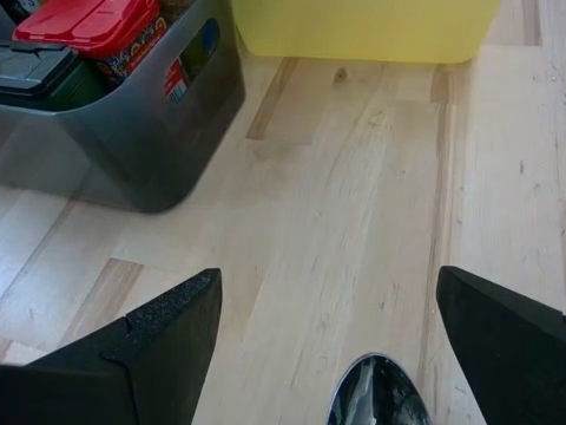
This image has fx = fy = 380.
Farther one, the spot at column 249, row 368 or the spot at column 500, row 102? -> The spot at column 500, row 102
Could you check which is nearer to the camera, the red-lidded container at column 92, row 18 or the spot at column 192, row 383? -> The spot at column 192, row 383
Which lies at a shorter distance from the camera: the spot at column 331, row 50 or the spot at column 305, row 307? -> The spot at column 305, row 307
is the camera less than 0.4 m away from the spot at column 130, row 302
True or false? -> True
How far from the camera would you say the spot at column 78, row 32 is? [meters] Roughly is fine. -> 0.18 m
Quick check: how far is the spot at column 192, row 383 from the red-lidded container at column 92, row 18? [meters] Roughly is fine. -> 0.18 m
